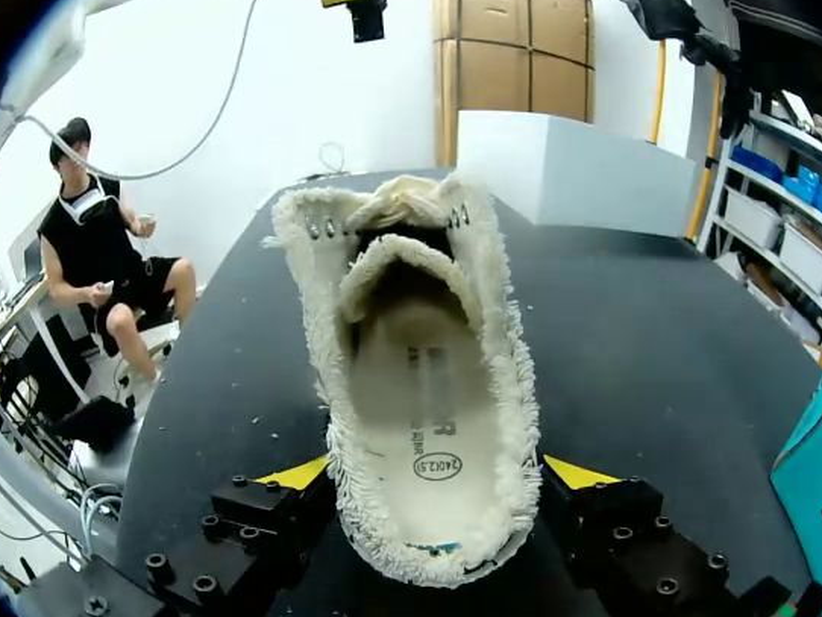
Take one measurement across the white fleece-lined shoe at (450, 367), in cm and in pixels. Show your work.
True span ≈ 6.7 cm
Opposite edges: (326, 402), (527, 347)
Span in pixels = √((527 - 326)² + (402 - 347)²) = 208 px
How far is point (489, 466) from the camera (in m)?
0.103
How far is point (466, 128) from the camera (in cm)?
52.7
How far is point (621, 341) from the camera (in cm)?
20.0
